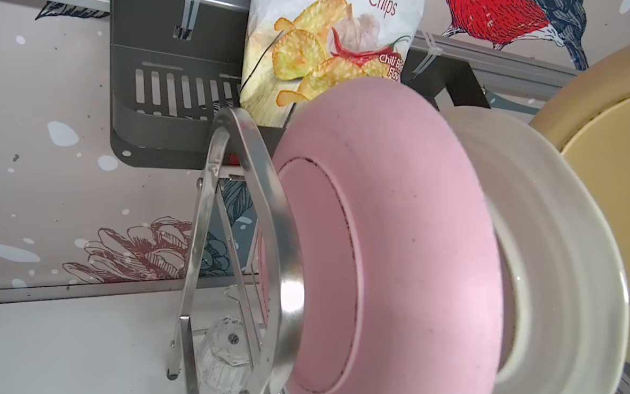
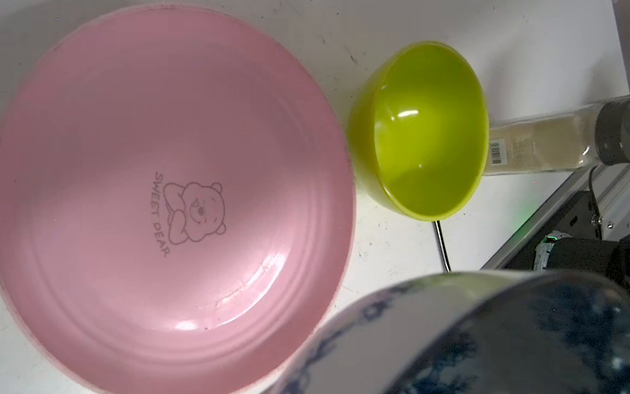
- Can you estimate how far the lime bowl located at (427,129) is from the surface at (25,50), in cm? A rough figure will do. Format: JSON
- {"answer_cm": 28}
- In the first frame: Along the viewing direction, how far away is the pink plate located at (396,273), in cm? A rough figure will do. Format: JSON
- {"answer_cm": 14}
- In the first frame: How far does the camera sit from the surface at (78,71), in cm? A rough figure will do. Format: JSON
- {"answer_cm": 35}
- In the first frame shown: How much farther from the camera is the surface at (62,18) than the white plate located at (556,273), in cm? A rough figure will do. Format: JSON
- {"answer_cm": 13}
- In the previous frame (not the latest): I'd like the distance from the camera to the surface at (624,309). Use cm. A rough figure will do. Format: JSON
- {"answer_cm": 18}
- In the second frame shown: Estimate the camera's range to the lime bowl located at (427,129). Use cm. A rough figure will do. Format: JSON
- {"answer_cm": 31}
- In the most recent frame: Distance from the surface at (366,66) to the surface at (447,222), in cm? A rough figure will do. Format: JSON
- {"answer_cm": 15}
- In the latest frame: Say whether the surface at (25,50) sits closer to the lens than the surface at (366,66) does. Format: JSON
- {"answer": true}
